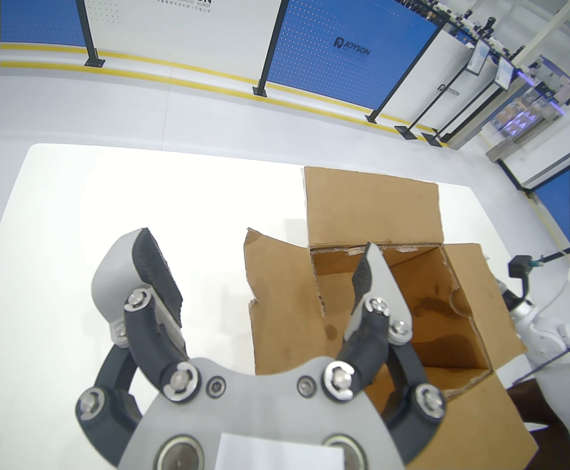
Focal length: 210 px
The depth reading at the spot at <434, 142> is 9.9 ft.
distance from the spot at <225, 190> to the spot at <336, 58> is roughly 7.8 ft
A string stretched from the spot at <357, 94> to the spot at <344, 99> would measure 0.5 ft.
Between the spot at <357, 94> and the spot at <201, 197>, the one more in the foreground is the spot at <201, 197>.
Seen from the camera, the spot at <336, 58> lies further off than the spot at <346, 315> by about 5.1 ft.
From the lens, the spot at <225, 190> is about 1.6 ft away.
